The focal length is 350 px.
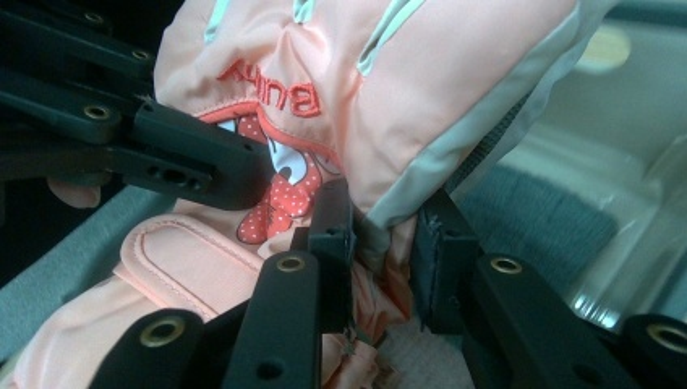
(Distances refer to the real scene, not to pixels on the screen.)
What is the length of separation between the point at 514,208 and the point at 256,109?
162 millimetres

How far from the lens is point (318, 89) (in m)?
0.086

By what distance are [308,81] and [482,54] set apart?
43 millimetres

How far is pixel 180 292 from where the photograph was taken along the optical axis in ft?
0.312

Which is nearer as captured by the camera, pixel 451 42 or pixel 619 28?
pixel 451 42

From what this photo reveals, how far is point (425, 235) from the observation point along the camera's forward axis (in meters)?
0.081

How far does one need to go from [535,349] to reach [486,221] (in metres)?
0.162

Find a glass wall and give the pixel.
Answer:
(616, 146)

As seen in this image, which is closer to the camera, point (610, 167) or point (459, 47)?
point (459, 47)

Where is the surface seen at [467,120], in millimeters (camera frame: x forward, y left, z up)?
(67, -24, 14)

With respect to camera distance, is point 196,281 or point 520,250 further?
point 520,250

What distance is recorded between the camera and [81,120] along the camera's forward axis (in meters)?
0.067

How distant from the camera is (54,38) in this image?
9.0 cm

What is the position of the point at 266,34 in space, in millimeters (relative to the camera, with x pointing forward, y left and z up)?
(95, 21, 43)

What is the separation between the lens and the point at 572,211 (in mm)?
192

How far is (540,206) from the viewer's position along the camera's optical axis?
0.198 m

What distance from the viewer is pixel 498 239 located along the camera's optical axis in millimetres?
193

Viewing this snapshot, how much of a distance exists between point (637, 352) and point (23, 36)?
145 millimetres
